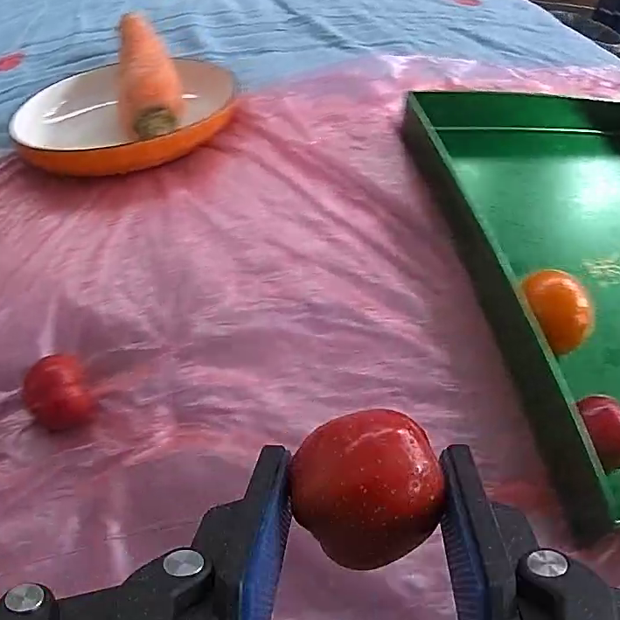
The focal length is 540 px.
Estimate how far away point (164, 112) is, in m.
0.316
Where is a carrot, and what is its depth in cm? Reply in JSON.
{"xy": [150, 90], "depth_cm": 31.4}
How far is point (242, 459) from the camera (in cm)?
20.4
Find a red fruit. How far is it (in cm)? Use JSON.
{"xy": [365, 477], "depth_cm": 9.8}
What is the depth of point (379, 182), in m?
0.312
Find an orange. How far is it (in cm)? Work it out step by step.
Position in the image: (559, 303)
Endpoints: (542, 270), (580, 343)
Span in pixels = sqrt((580 - 542)**2 + (343 - 270)**2) = 82 px
Real span ~ 3.9 cm
Distance from the camera = focal length * real span / span in pixels = 540 * 3.9 / 82 = 25.7 cm
